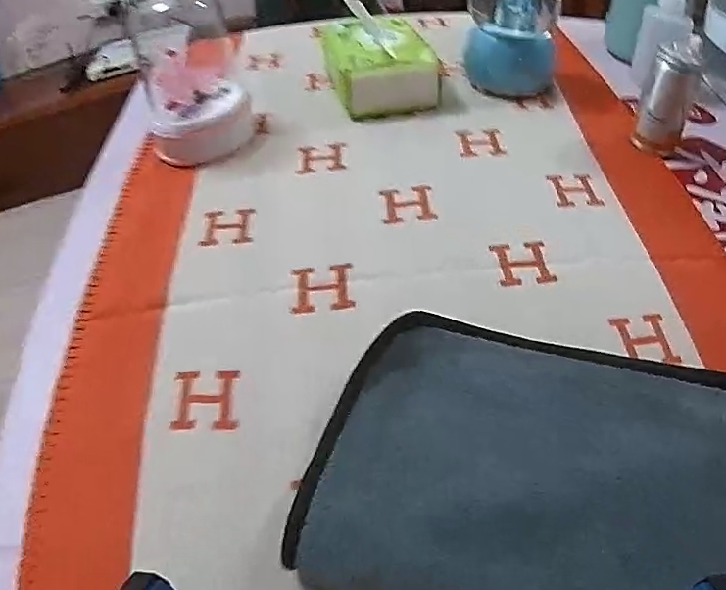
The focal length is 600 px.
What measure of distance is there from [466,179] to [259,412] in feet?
0.92

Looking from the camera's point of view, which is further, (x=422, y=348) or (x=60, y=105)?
(x=60, y=105)

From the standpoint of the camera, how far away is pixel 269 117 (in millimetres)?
631

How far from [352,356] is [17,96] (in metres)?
2.03

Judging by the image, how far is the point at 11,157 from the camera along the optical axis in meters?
1.80

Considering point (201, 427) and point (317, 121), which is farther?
point (317, 121)

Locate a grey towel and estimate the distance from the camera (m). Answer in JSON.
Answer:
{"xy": [547, 481], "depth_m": 0.302}

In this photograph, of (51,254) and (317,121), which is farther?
(51,254)

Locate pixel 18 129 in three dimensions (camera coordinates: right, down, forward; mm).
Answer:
(-1149, -598, 1734)

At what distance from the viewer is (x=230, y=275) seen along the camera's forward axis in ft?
1.50

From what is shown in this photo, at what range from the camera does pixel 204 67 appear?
1.796 ft

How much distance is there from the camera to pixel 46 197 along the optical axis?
1.95 meters

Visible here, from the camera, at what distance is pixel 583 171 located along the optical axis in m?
0.53

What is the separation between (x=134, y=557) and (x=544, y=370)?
0.27 m

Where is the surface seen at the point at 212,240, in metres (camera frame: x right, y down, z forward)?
(-0.124, -0.047, 0.489)

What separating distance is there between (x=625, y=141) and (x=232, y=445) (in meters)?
0.48

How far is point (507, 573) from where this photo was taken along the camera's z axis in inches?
10.35

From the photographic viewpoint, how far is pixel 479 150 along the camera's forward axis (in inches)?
21.89
